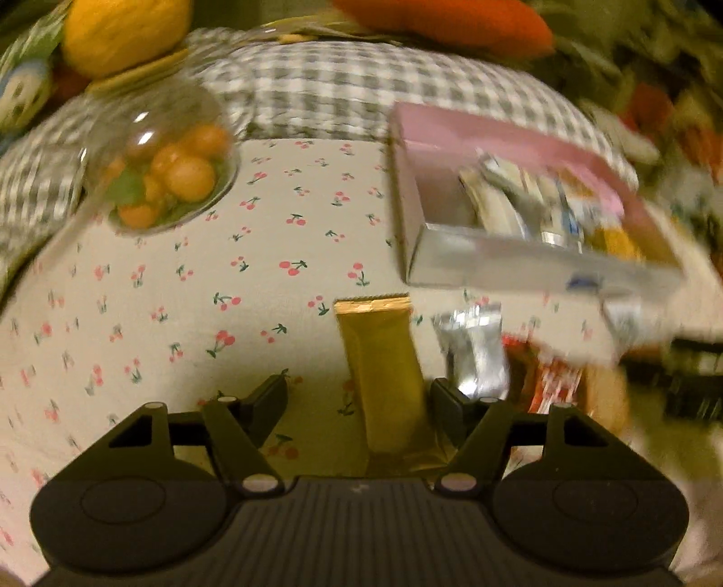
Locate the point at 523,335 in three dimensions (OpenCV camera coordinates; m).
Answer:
(0.098, 0.017, 0.182)

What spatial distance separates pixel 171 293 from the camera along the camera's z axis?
7.39 inches

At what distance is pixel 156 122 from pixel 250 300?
152 mm

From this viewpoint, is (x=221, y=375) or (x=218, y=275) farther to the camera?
(x=218, y=275)

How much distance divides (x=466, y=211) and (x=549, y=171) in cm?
16.7

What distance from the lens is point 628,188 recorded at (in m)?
0.247

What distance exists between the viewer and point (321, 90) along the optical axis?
0.278 meters

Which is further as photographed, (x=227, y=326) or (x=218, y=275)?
(x=218, y=275)

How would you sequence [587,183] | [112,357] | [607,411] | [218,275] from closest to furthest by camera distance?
[607,411] < [112,357] < [218,275] < [587,183]

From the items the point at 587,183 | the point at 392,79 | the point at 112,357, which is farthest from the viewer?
the point at 392,79

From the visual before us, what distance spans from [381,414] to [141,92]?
0.812 ft

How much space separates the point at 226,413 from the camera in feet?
0.294

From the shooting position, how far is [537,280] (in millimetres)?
190

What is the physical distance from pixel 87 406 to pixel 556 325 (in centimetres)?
28.7

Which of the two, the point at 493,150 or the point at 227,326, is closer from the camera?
the point at 227,326

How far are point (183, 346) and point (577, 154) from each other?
0.420 meters

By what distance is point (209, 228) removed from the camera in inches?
8.78

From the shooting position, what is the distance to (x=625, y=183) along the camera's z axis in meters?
0.251

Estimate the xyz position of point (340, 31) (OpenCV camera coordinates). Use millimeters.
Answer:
(-24, -394, 361)

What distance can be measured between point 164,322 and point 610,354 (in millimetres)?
285

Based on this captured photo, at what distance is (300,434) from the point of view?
146mm

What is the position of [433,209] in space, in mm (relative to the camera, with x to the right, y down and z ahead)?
(58, -74, 245)

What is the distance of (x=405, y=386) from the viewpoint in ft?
0.482
